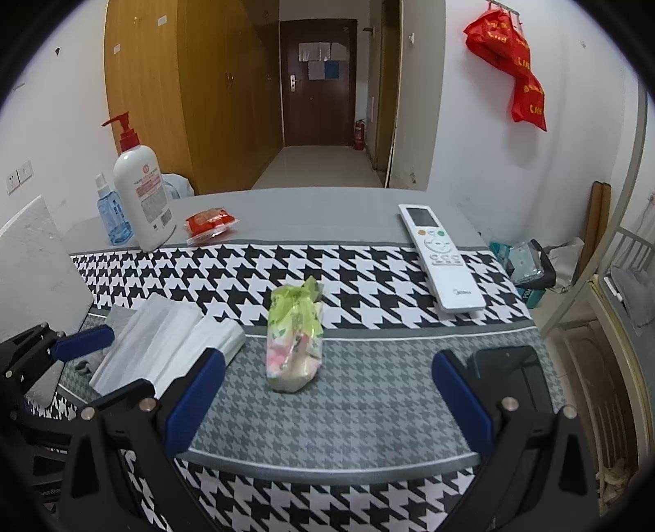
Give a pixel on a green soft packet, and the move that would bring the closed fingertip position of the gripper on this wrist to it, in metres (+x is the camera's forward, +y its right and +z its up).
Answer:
[295,340], offset (0.034, -0.023, -0.005)

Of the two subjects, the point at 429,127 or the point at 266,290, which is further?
the point at 429,127

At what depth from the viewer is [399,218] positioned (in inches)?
13.42

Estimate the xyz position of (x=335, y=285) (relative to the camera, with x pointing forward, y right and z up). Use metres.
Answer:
(0.245, 0.007, -0.006)

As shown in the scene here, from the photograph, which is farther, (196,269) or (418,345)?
(196,269)

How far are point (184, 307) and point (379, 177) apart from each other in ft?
8.328

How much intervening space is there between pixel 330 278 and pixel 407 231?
13.3 cm

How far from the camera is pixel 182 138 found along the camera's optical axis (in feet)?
3.440

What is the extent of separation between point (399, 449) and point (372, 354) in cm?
7.8

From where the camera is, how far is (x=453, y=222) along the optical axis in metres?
0.339

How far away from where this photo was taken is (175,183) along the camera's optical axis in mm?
1131

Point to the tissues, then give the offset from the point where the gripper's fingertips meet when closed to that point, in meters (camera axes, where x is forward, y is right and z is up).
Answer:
(164, 344), offset (0.038, -0.133, -0.017)

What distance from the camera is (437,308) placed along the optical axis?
22.2cm

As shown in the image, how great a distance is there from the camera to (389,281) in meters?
0.248

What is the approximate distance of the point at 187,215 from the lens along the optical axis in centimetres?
36.2

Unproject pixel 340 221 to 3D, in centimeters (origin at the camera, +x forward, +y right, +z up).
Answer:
(33.1, 1.7, 7.7)

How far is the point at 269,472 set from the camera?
0.122 m

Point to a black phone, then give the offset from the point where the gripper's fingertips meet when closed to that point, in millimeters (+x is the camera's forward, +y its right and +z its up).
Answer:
(508, 368), offset (27, 146, -37)

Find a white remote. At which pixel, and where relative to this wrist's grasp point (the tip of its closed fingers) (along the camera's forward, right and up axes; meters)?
(440,258), offset (0.117, 0.118, 0.058)

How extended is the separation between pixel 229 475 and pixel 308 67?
388.0cm
